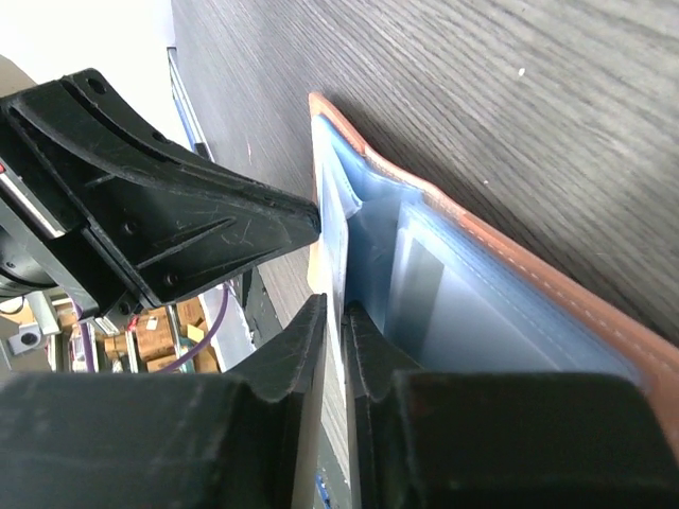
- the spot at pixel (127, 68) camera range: 57.3 cm.
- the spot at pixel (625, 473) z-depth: 3.0 cm.
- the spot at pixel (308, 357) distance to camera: 9.0 cm.
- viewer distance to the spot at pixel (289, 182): 23.7 cm.
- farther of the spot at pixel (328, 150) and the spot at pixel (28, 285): The spot at pixel (28, 285).
